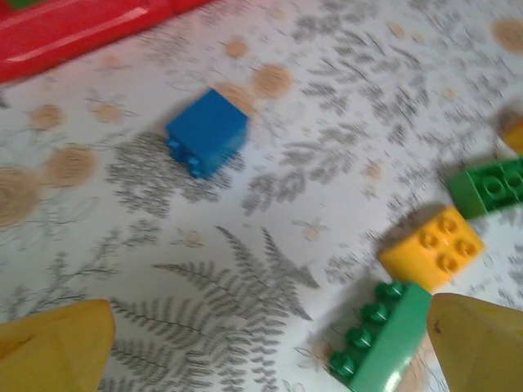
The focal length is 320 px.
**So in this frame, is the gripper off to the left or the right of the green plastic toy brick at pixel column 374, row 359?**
left

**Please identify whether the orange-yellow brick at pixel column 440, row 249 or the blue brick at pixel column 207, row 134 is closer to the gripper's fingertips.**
blue brick

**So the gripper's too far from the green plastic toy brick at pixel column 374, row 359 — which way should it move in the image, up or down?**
down

